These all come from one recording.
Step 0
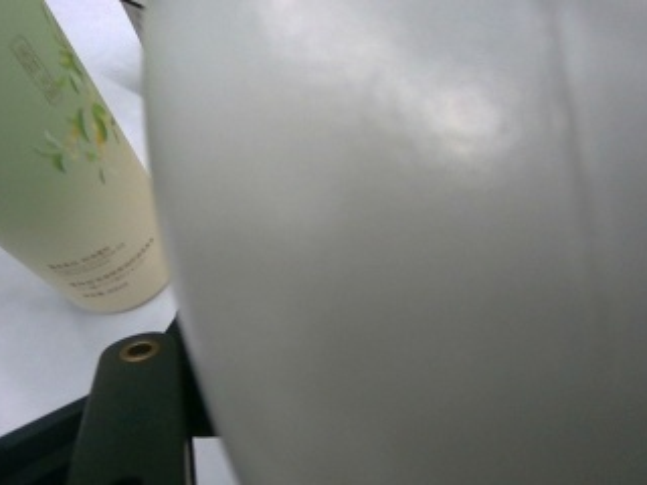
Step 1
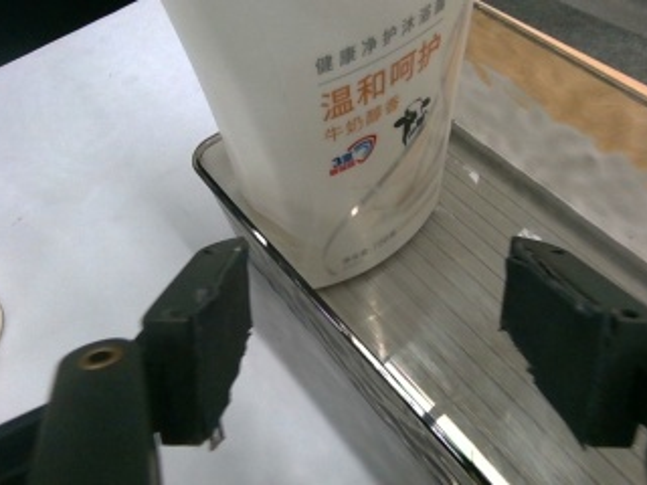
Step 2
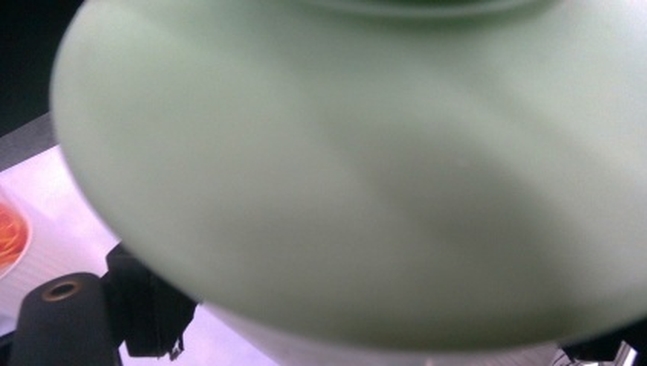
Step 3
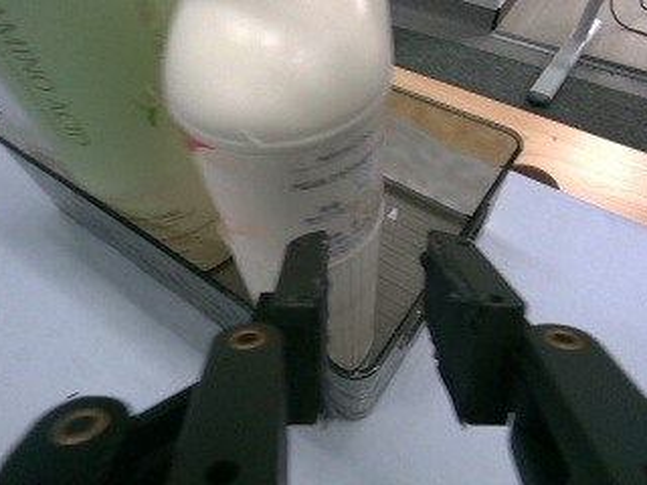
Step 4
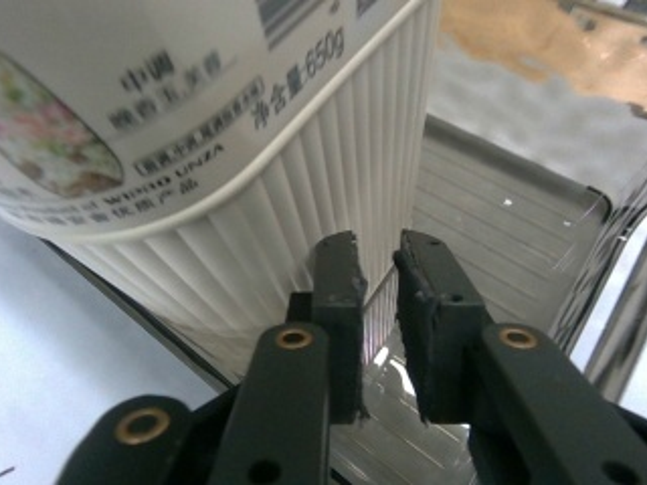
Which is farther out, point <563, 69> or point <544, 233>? point <544, 233>
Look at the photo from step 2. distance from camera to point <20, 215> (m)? approximately 0.209 m
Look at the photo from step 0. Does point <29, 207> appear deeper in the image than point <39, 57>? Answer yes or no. yes
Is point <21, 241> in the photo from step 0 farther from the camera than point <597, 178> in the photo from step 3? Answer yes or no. no
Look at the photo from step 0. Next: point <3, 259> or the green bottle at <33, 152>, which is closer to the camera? the green bottle at <33, 152>
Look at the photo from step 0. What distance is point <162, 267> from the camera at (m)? approximately 0.266 m
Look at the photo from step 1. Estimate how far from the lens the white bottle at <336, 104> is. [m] approximately 0.124 m
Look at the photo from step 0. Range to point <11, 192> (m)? approximately 0.178 m
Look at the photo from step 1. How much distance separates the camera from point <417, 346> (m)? approximately 0.202 m
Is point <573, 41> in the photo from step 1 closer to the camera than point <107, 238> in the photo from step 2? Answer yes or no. no
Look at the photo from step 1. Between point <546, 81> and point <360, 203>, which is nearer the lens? point <360, 203>
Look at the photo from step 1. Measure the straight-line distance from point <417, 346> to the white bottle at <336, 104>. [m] approximately 0.124 m
